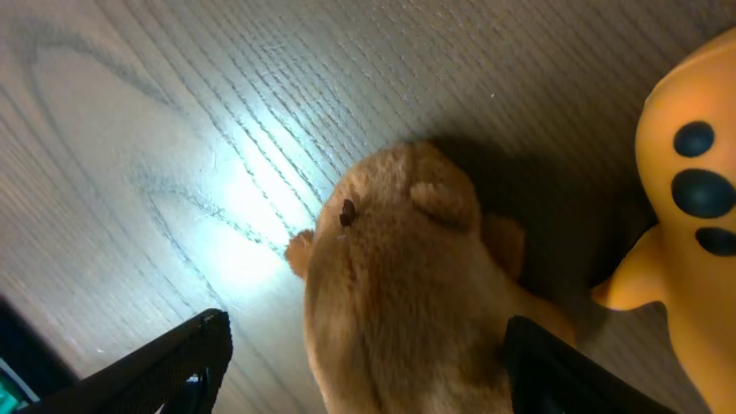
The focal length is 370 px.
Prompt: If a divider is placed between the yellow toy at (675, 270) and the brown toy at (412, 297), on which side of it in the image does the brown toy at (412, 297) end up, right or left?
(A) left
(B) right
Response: A

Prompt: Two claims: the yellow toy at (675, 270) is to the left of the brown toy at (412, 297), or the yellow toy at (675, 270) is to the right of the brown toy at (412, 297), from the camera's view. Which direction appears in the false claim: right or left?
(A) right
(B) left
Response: B

